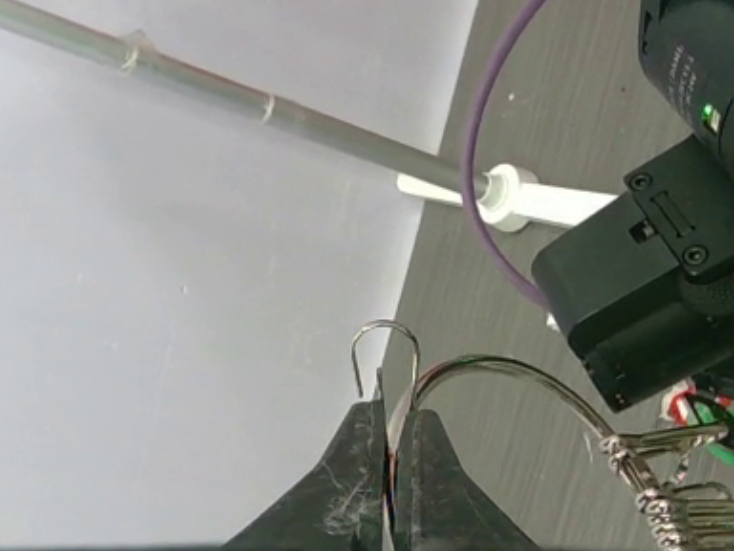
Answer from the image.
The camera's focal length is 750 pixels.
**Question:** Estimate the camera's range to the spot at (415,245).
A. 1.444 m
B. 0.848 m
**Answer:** B

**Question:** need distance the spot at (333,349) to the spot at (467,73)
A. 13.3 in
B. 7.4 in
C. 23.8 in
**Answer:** A

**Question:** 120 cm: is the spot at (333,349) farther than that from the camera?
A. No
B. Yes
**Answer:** A

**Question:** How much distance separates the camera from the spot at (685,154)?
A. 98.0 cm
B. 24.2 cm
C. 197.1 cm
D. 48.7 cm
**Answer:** B

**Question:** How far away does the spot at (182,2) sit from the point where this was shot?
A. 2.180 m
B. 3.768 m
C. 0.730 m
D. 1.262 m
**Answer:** C

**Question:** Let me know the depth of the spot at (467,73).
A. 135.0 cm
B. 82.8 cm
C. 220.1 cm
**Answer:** B

